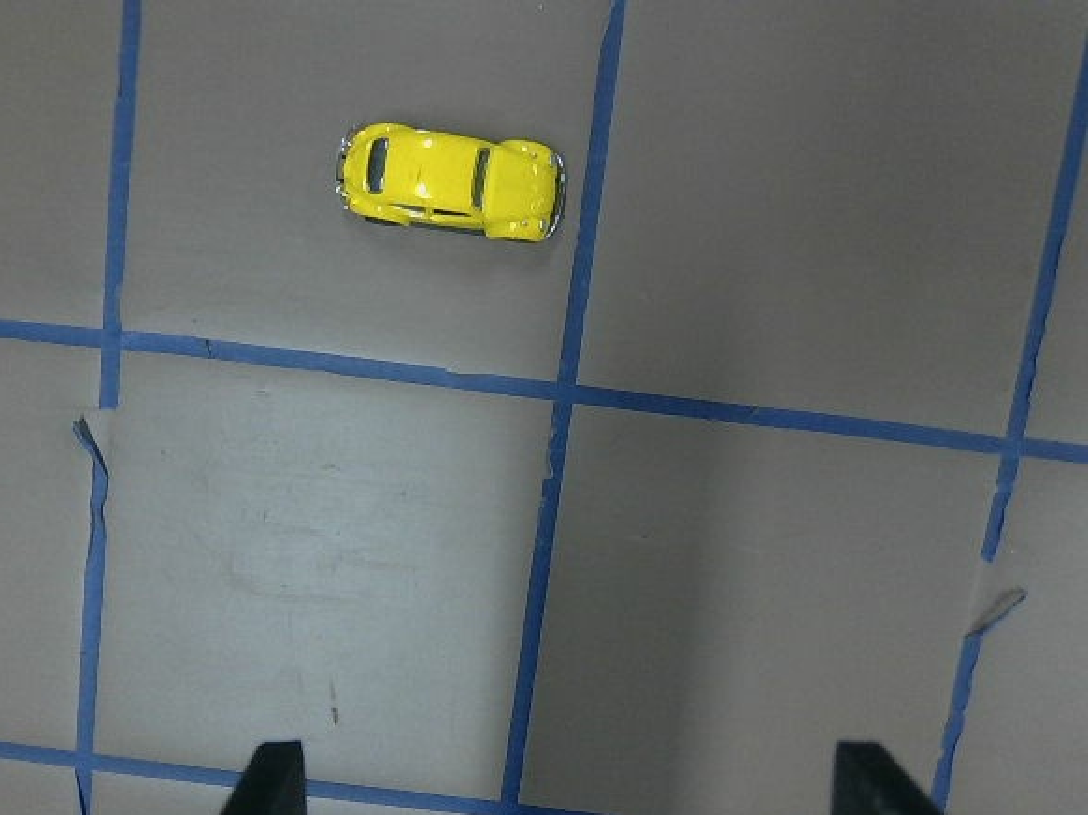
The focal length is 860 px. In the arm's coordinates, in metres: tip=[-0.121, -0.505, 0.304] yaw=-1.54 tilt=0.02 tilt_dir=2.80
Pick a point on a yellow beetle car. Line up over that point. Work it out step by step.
Yellow beetle car: pixel (404, 176)
Spot straight below the gripper: (522, 485)
Error right in the picture ≈ -0.057 m
Error up in the picture ≈ 0.157 m
Picture right, in the arm's axes = (cos(yaw), sin(yaw)) = (cos(-1.54), sin(-1.54)) = (0.031, -1.000)
Picture up, in the arm's axes = (-sin(yaw), cos(yaw)) = (1.000, 0.031)
Move = error right × picture right + error up × picture up = -0.057 × (0.031, -1.000) + 0.157 × (1.000, 0.031) = (0.155, 0.062) m
Goal = tip + move = (-0.121, -0.505) + (0.155, 0.062) = (0.034, -0.443) m
Length of the move = √(0.155² + 0.062²) = 0.167 m
Lined up before the move (within 0.02 m)? 0.167 ≥ 0.02, so no
